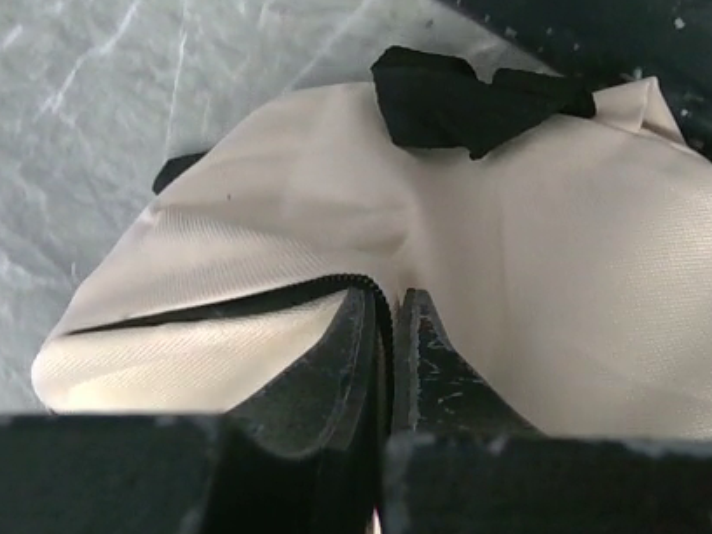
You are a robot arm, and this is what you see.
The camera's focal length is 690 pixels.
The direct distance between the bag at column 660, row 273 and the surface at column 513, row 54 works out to 100 mm.
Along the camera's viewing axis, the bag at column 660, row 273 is 218 mm out.
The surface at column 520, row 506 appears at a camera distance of 32 mm.
